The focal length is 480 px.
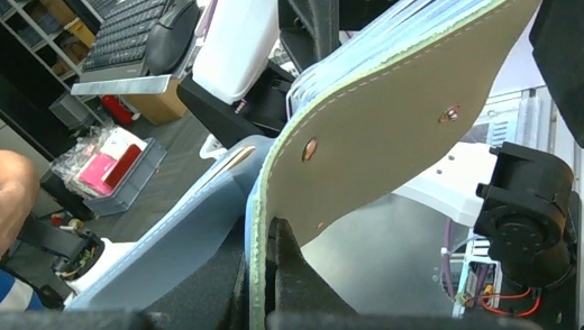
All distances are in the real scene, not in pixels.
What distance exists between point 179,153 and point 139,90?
3.13 meters

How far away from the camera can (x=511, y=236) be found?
1.362 ft

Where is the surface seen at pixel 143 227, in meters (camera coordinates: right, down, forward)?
(-0.954, 0.400, 3.082)

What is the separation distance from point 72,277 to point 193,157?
2.54 m

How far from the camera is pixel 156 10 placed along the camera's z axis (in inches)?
24.42

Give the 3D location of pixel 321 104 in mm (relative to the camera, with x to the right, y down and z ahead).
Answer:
(7, -15, 119)

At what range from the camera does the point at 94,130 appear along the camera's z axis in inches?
152.42

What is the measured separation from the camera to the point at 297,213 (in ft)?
0.46

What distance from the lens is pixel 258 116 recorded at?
48.1 cm

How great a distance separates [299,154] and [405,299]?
1.608 ft

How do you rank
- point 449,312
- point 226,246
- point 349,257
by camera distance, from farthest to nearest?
point 349,257, point 449,312, point 226,246

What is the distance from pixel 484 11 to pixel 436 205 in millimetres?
357

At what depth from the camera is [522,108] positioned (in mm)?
681

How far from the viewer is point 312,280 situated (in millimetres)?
94

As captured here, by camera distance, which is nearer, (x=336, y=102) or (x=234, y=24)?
(x=336, y=102)

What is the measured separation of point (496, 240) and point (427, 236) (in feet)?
0.62

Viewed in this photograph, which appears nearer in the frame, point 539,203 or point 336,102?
point 336,102

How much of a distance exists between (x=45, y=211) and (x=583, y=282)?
4.19m

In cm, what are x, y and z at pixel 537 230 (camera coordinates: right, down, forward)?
(20.2, 5.4, 40.0)

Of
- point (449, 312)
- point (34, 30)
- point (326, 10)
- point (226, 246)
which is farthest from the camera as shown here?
point (34, 30)

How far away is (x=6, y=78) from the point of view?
390.8 cm

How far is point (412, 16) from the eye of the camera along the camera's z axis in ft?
0.42

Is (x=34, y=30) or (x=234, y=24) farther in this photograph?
(x=34, y=30)
